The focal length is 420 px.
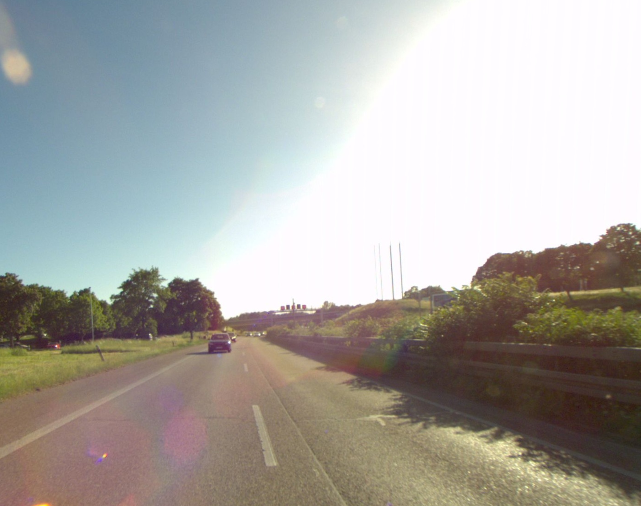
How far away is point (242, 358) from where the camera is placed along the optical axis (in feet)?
78.2

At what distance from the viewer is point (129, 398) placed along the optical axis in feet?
32.4

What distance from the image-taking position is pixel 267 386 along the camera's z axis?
11.9 metres

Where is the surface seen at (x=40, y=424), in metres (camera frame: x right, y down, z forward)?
(-5.38, 3.20, 6.80)

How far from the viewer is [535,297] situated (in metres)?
11.5

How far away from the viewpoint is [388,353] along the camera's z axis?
51.0 ft

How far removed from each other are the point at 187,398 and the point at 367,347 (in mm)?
10353

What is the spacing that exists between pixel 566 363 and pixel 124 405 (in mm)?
8694

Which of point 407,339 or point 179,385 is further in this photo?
point 407,339

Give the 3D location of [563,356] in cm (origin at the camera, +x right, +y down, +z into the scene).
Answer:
(387, 174, 750)

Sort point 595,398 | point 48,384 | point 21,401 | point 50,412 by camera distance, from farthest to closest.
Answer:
point 48,384 > point 21,401 > point 50,412 > point 595,398

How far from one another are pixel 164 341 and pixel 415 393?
44.8 metres

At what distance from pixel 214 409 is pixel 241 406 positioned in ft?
2.13

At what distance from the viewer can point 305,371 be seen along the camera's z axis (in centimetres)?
1624

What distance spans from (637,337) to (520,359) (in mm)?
1704

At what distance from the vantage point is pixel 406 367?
13.2 meters

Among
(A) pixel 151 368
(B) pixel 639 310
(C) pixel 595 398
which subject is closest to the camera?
(C) pixel 595 398

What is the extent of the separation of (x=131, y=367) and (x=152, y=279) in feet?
175

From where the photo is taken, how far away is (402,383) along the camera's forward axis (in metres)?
12.7

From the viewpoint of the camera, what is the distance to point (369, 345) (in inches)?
710

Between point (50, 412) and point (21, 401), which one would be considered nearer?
point (50, 412)

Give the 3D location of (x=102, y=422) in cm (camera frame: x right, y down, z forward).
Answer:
(-422, 321, 706)

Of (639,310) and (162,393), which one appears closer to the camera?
(162,393)
